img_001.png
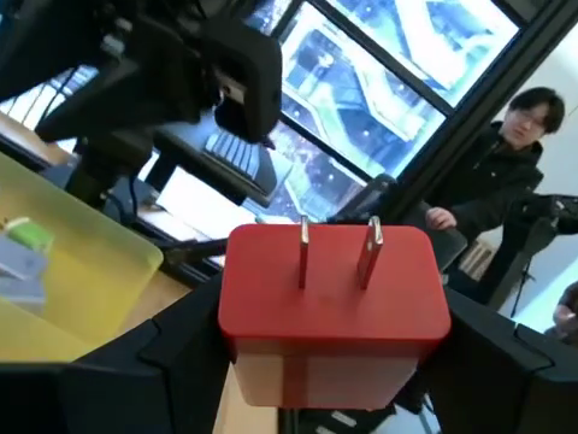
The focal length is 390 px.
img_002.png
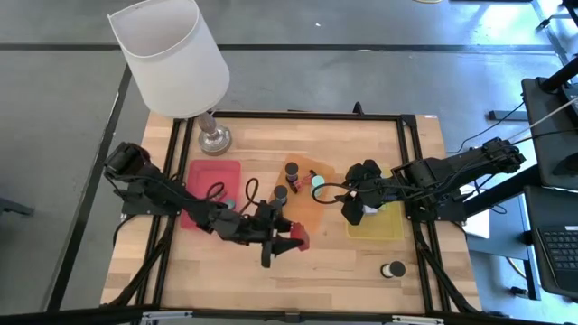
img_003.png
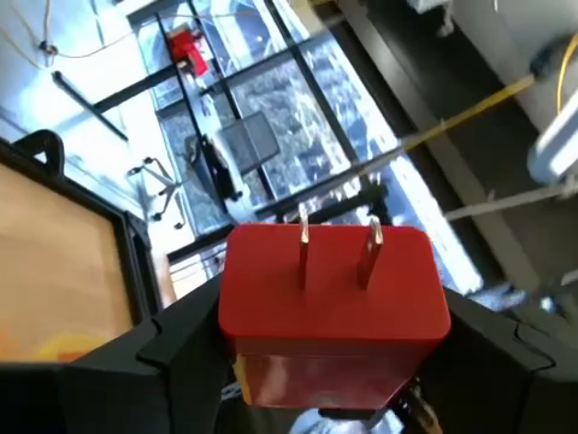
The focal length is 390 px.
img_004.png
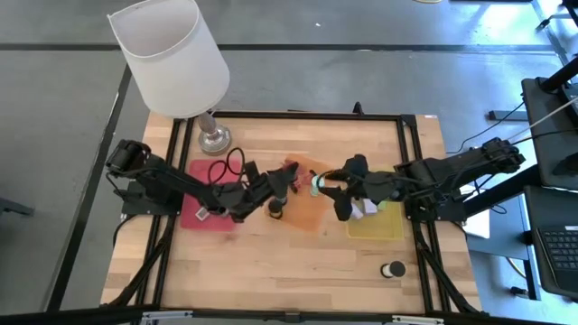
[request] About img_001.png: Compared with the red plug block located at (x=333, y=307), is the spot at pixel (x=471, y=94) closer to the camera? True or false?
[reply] false
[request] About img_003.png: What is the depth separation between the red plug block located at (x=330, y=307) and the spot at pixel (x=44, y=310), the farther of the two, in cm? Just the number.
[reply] 35.1
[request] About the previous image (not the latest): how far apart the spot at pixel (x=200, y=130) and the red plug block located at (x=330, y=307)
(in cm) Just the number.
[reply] 211.4
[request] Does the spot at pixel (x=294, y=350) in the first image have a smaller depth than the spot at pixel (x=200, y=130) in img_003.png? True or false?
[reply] true
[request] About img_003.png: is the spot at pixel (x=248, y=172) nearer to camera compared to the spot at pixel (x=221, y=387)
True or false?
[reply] false
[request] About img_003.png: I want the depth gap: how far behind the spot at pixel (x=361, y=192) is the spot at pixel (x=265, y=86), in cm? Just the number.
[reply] 290.4
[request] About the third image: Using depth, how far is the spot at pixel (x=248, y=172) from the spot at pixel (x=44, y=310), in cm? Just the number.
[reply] 307.0
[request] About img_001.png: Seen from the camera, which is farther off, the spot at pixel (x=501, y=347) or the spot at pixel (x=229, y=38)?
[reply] spot at pixel (x=229, y=38)
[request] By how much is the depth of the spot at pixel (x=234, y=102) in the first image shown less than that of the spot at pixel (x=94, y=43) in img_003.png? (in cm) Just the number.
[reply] 310.9
